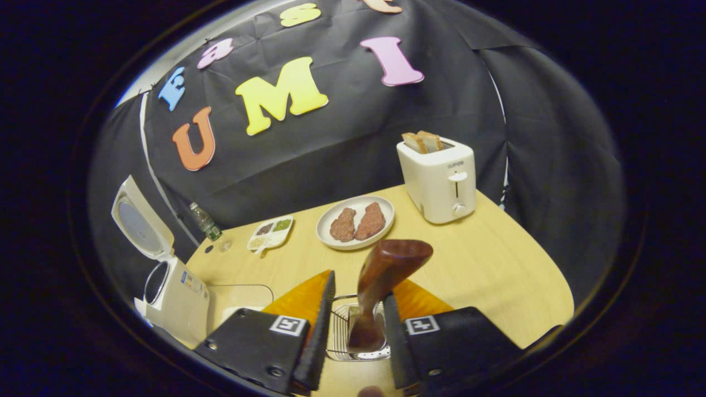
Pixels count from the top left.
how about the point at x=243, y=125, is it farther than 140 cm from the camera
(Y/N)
N

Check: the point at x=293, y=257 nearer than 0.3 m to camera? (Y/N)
N

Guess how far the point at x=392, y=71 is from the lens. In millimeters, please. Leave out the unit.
491

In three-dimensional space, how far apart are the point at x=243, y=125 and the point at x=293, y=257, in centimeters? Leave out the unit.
62.1

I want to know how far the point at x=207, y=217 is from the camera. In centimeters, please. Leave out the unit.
47.9

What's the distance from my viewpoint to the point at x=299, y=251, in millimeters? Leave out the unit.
420

